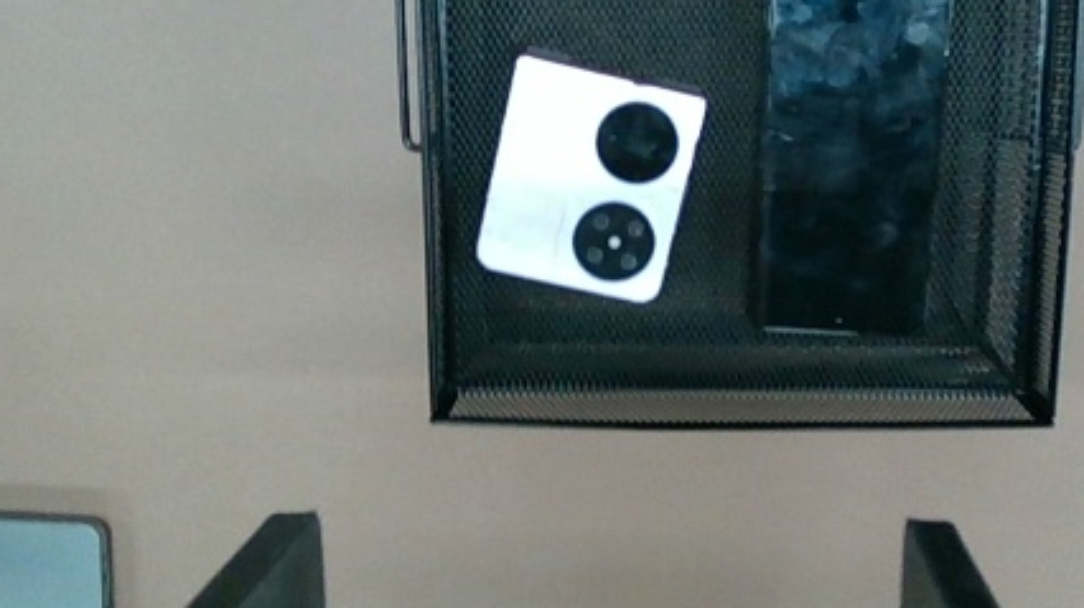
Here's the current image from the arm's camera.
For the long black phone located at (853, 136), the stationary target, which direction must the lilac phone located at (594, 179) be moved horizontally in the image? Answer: Right.
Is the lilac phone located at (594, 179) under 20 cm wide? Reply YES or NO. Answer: YES.
